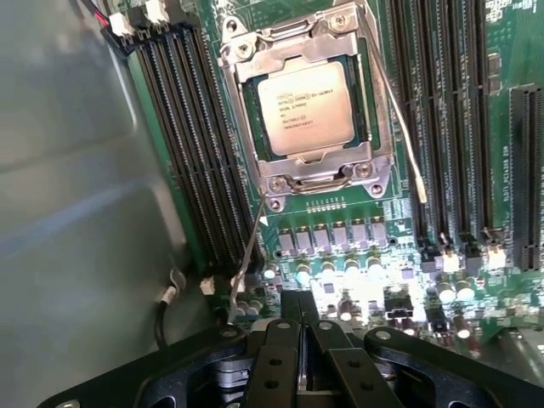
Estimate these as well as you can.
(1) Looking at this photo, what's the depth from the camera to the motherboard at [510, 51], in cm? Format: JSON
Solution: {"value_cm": 14.5}
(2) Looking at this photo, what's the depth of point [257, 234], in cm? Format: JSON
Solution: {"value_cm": 20.3}
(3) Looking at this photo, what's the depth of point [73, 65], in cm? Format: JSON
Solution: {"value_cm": 15.0}
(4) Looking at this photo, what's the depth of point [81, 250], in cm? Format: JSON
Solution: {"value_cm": 14.2}
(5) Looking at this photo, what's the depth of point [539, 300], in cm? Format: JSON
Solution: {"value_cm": 18.2}
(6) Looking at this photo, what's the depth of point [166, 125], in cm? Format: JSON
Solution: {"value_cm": 18.6}
